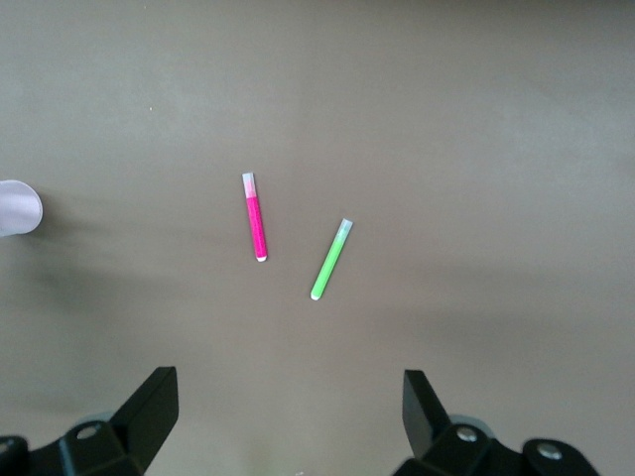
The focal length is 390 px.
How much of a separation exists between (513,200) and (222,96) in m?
0.452

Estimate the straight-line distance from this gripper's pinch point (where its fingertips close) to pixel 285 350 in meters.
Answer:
0.472

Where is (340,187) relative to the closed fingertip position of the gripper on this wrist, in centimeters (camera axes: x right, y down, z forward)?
(4.2, -13.6, 40.6)

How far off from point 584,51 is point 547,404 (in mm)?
540

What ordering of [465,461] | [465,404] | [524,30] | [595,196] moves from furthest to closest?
[465,404] > [595,196] > [524,30] > [465,461]

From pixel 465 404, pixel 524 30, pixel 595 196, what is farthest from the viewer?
pixel 465 404

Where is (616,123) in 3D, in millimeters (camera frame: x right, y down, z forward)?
(424, -166, 543)

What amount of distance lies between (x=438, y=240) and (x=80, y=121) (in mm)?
560

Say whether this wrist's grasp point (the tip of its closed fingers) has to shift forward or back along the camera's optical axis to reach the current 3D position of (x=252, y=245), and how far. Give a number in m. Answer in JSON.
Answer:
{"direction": "forward", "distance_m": 0.425}

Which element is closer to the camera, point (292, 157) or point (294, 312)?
point (292, 157)

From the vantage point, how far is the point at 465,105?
54.4cm

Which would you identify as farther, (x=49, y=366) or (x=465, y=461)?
(x=49, y=366)

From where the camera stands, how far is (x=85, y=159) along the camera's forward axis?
572 mm

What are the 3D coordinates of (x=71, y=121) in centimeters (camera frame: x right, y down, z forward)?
(-36.7, -17.5, 56.3)

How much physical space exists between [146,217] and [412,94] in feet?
1.426

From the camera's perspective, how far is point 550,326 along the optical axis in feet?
1.967

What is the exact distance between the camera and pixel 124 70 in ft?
1.798

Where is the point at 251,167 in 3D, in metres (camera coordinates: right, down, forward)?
(-0.101, -0.107, 0.568)

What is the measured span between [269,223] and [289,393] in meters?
0.283

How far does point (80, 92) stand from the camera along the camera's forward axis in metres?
0.555

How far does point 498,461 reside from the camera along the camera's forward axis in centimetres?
10.1

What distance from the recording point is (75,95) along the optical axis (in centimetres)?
55.6

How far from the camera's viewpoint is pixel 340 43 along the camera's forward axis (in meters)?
0.534

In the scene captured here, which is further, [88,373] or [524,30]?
[88,373]

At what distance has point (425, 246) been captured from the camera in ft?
1.909

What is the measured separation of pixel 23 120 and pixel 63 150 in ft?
0.232

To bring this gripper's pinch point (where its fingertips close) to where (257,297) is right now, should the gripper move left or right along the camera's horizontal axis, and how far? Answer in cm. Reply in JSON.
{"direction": "left", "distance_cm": 8.7}
